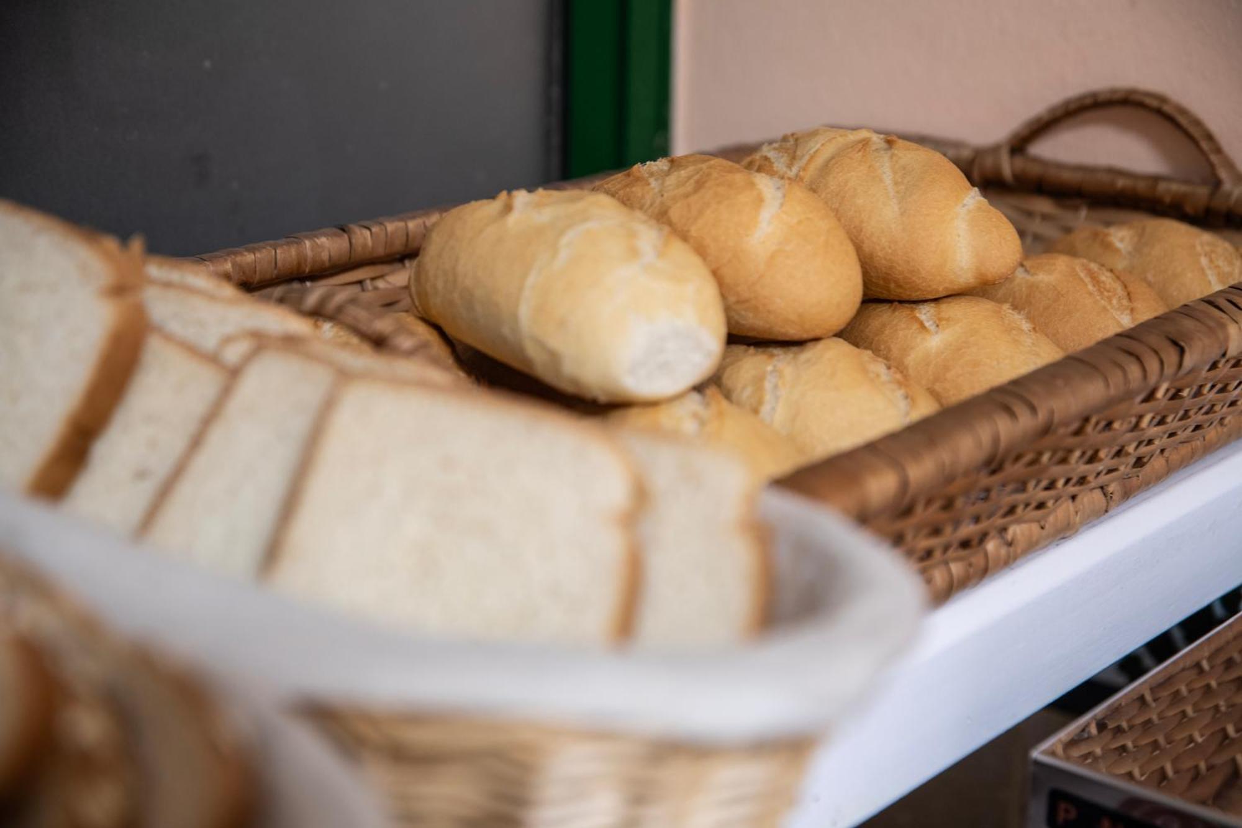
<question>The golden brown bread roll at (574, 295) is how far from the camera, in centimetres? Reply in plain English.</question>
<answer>Looking through the camera, the golden brown bread roll at (574, 295) is about 73.6 centimetres away.</answer>
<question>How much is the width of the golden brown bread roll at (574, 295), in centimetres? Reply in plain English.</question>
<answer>To grasp the golden brown bread roll at (574, 295), the gripper must open about 7.8 centimetres.</answer>
